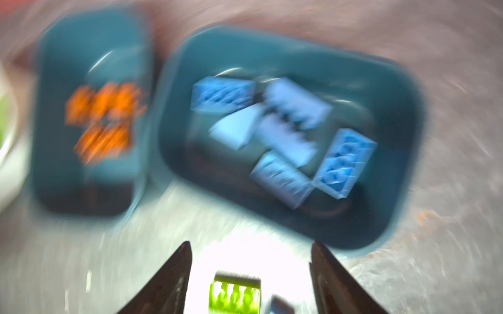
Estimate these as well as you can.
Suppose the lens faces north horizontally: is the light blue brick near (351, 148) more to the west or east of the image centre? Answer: East
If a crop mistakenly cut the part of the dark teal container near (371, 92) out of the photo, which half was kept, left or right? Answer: Left
